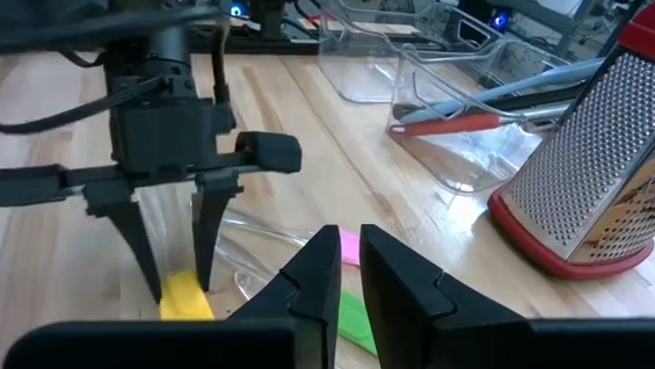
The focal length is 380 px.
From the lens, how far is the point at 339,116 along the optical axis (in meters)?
0.505

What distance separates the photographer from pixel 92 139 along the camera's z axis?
0.376 metres

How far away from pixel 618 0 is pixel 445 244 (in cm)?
393.5

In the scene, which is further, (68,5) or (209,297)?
(209,297)

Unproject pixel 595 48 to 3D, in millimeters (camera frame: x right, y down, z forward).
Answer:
(2458, -1250, 3447)

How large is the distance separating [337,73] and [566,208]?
0.380m

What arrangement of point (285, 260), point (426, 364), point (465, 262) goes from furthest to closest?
point (465, 262) → point (285, 260) → point (426, 364)

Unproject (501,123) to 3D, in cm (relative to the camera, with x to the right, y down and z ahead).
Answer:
(21.0, -7.4, 45.7)

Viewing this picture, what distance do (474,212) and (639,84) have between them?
18.0cm

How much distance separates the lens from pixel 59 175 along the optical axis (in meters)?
0.220

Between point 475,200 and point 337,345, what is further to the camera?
point 475,200

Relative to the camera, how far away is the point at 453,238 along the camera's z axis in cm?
36.7

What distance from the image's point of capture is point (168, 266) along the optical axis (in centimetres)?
28.4

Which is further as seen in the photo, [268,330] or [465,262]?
[465,262]

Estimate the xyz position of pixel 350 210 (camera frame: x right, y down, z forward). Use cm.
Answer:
(2.2, 2.5, 36.8)

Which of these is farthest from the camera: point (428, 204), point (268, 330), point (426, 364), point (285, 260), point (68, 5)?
point (428, 204)

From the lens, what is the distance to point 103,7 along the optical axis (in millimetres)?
181

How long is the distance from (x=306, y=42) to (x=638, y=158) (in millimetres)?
494

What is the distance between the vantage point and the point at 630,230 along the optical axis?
0.320 m

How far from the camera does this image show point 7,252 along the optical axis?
0.266 metres

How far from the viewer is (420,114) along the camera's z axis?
1.536 feet

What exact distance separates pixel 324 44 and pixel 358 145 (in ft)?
0.794

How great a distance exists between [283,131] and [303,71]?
18.5cm
